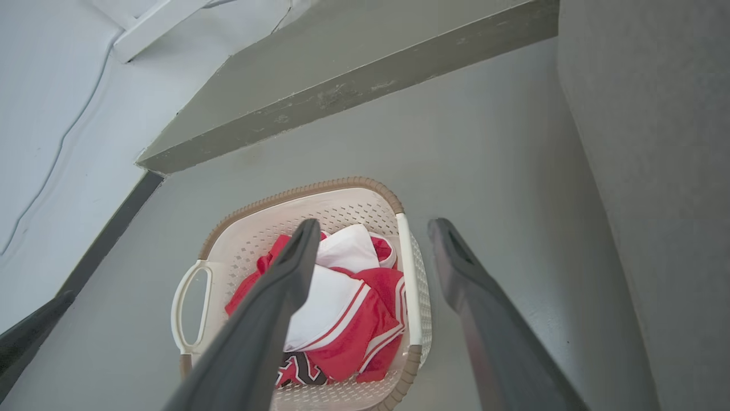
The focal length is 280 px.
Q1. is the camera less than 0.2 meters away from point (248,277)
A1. no

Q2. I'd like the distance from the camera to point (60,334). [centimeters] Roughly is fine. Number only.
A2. 71

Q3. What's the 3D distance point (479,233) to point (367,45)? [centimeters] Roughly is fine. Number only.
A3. 37

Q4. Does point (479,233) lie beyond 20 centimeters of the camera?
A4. yes

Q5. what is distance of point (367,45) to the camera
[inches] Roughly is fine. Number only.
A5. 19

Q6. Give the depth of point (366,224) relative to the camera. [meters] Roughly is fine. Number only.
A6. 0.37

